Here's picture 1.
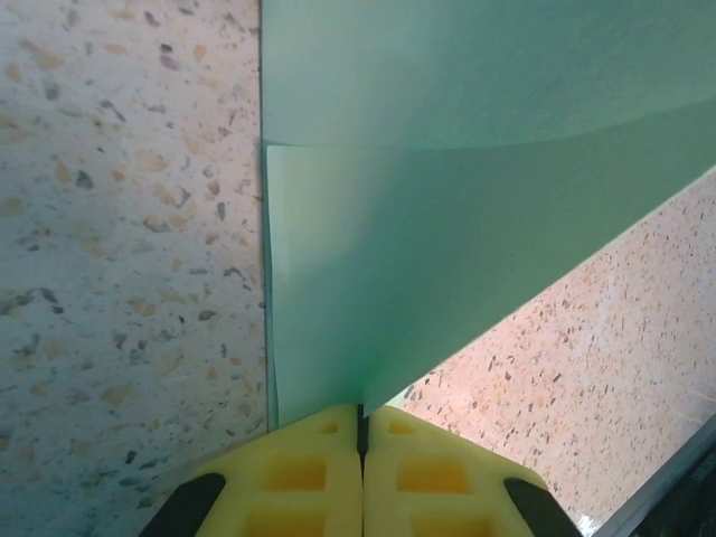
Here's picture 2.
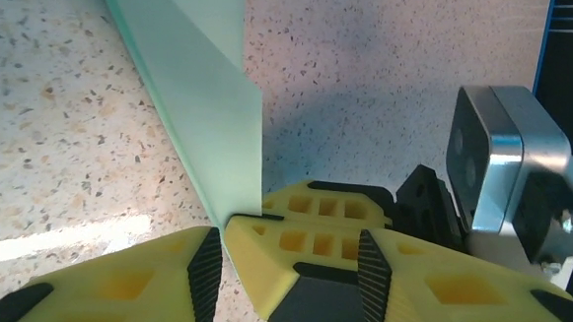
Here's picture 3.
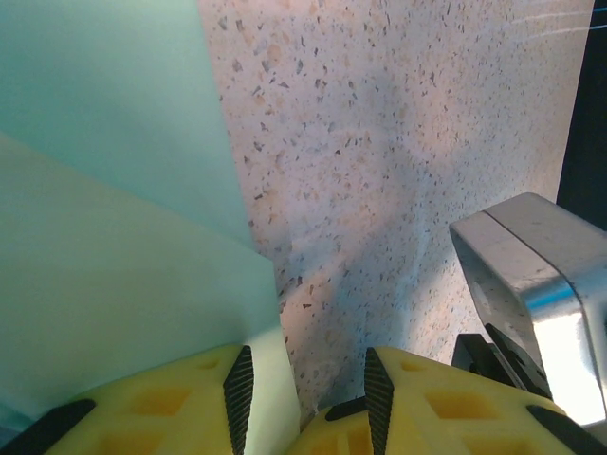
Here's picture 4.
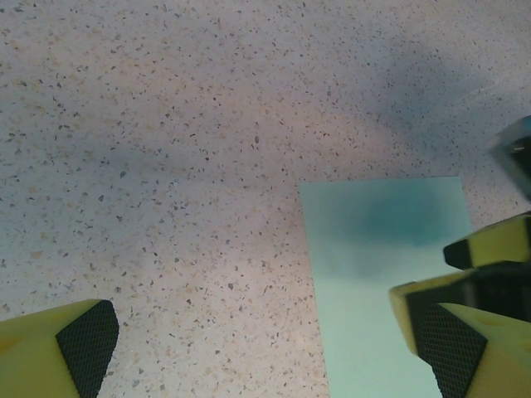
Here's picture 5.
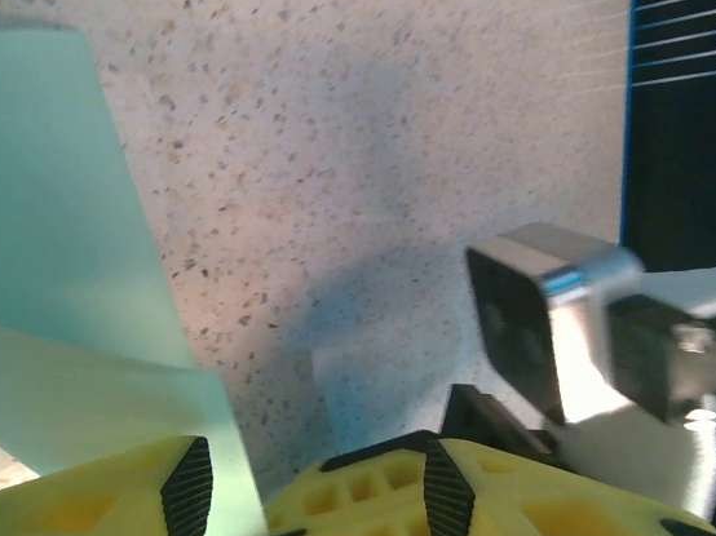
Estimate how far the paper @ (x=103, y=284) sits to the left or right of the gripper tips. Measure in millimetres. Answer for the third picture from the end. left: 37 mm
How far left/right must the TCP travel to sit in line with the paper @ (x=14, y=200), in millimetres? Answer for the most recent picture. left: 63 mm
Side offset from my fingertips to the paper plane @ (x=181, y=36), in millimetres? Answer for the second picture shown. left: 45 mm
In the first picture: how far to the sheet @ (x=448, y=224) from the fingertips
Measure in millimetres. 52 mm
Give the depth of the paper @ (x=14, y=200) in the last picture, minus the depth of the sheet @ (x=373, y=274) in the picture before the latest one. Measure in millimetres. -156 mm
